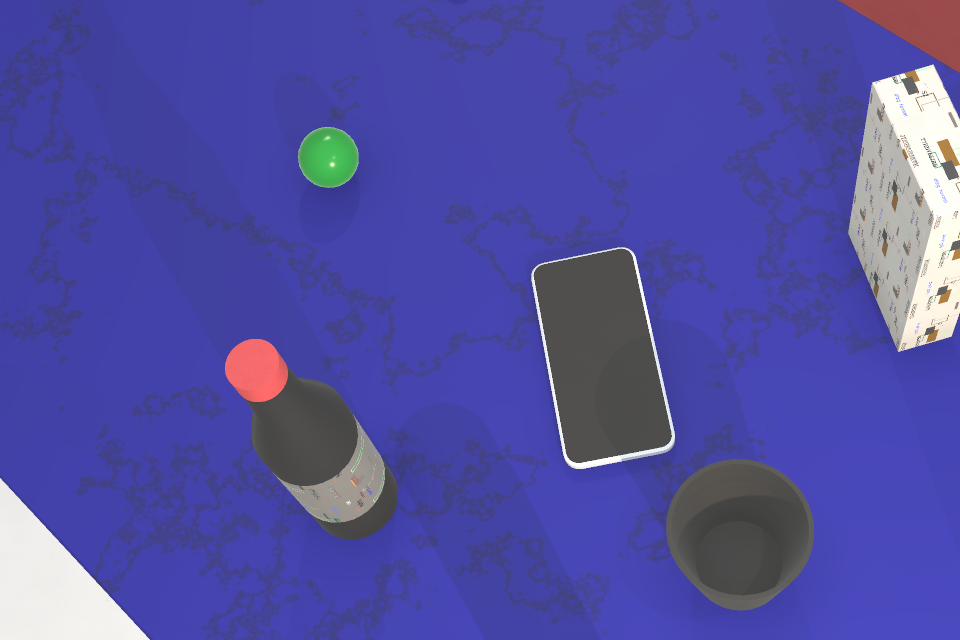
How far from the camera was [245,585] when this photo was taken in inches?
37.09

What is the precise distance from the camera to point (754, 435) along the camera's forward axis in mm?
930

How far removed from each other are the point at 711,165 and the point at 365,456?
0.346 meters

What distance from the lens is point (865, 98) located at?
3.359 feet

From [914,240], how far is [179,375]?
519 mm

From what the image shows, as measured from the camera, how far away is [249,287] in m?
1.040

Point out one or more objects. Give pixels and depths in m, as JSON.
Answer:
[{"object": "phone", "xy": [601, 359], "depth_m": 0.961}, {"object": "ball", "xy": [328, 157], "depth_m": 1.028}]

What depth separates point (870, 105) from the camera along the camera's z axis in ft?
2.732

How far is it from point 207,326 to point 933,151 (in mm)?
526

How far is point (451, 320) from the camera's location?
1.001 metres

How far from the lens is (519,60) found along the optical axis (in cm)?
108.7

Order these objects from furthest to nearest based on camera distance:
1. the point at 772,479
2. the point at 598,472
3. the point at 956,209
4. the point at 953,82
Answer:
the point at 953,82 > the point at 598,472 > the point at 772,479 > the point at 956,209

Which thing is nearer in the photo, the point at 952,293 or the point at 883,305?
the point at 952,293

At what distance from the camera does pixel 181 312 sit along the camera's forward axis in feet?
3.412

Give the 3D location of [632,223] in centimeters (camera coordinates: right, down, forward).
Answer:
(11.0, -7.0, 101.1)

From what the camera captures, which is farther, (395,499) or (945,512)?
(395,499)

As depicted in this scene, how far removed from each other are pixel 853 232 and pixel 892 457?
16.0 centimetres

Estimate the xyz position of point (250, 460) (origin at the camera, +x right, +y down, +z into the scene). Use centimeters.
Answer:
(-16.0, 9.8, 98.0)
